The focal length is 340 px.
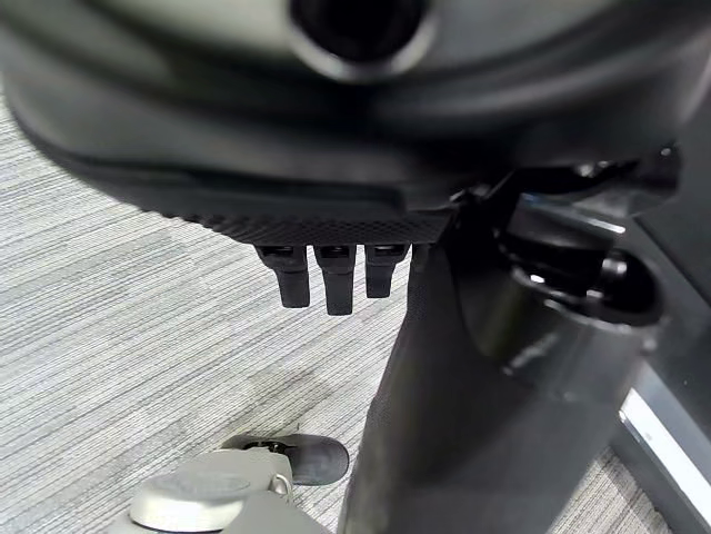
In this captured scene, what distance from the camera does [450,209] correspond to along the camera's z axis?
2.89 inches

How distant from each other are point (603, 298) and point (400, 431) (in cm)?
5.4

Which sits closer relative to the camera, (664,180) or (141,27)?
(141,27)

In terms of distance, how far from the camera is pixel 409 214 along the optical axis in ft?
0.253

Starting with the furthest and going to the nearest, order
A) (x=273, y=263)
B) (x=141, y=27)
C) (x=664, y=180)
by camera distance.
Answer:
(x=273, y=263) > (x=664, y=180) > (x=141, y=27)

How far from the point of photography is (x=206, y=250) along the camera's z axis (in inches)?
25.13

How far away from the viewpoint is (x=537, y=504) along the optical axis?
69 mm

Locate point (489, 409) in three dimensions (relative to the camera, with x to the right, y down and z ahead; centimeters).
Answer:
(2.3, 2.6, 6.6)

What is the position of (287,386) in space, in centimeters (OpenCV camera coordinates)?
(-15.1, 19.0, 60.0)

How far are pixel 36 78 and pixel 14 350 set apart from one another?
0.719m

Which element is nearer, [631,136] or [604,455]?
[631,136]

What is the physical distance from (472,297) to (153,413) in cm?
64.3

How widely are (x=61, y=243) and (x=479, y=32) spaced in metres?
0.776

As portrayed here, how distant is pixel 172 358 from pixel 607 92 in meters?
0.663

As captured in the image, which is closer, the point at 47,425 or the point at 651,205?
the point at 651,205

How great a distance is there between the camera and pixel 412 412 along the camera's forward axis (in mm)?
80

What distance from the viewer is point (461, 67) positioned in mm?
45

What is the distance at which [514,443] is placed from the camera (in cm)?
6.5

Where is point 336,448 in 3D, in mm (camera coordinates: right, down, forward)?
(-62, 292, 583)

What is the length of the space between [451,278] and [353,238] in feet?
0.120

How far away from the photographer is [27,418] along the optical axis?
505 mm

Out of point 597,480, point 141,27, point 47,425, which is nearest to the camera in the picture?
point 141,27

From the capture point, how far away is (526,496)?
0.069 metres
